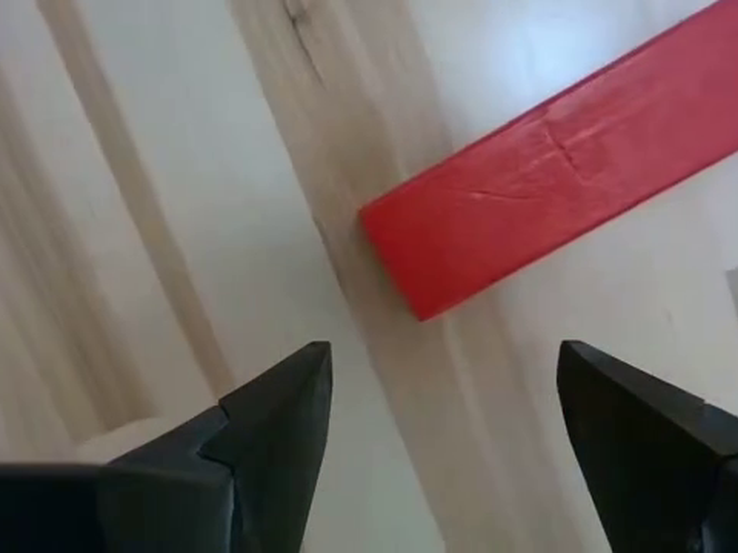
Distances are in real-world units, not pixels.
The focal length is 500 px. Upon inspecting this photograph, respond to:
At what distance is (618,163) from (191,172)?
10.0 cm

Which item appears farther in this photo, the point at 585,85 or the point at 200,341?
the point at 200,341

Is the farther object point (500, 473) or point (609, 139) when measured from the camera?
point (500, 473)

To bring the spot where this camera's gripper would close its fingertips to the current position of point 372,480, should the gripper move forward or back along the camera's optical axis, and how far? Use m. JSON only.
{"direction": "forward", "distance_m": 0.028}

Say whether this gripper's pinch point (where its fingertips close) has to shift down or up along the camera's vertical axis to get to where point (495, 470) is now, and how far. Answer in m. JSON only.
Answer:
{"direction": "down", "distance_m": 0.033}

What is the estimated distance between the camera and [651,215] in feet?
0.376

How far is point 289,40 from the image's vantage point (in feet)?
0.391

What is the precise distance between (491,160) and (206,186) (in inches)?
2.78

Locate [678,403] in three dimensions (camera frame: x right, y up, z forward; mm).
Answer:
(47, -19, 71)

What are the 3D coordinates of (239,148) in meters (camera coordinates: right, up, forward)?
(-0.032, 0.032, 0.125)

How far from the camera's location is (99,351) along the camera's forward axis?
0.139 m

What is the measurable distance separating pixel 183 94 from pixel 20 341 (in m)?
0.082

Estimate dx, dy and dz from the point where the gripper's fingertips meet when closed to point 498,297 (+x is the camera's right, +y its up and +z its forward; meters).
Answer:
(0.015, 0.014, 0.015)

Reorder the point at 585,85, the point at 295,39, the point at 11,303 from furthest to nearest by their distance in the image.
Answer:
the point at 11,303
the point at 295,39
the point at 585,85

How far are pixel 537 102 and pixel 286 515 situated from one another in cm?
10.1

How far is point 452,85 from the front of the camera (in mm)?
116

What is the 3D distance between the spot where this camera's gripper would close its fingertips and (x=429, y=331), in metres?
0.019

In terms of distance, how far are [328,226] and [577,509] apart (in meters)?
0.101

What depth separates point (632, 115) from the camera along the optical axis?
9.9 centimetres

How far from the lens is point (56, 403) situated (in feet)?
0.472

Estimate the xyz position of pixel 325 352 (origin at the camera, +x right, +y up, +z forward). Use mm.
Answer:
(-8, -15, 99)

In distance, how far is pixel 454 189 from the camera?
0.346 feet

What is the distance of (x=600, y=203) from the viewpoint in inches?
4.01

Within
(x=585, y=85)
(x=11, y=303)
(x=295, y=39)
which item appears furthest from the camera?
(x=11, y=303)

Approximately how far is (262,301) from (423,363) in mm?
45

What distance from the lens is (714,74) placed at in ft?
0.312
